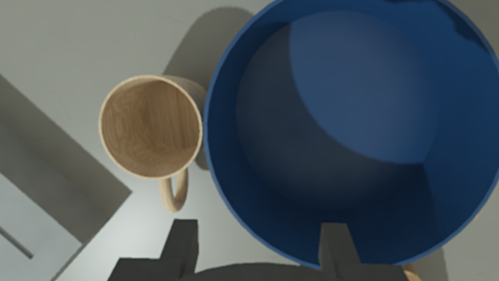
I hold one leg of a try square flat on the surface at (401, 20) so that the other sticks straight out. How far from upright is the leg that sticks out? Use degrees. 82°
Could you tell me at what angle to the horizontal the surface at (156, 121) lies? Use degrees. 0°
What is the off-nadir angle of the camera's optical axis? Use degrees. 14°
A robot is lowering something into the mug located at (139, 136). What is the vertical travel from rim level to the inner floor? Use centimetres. 7 cm
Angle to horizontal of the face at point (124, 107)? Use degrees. 86°
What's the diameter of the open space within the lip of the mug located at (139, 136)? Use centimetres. 7 cm
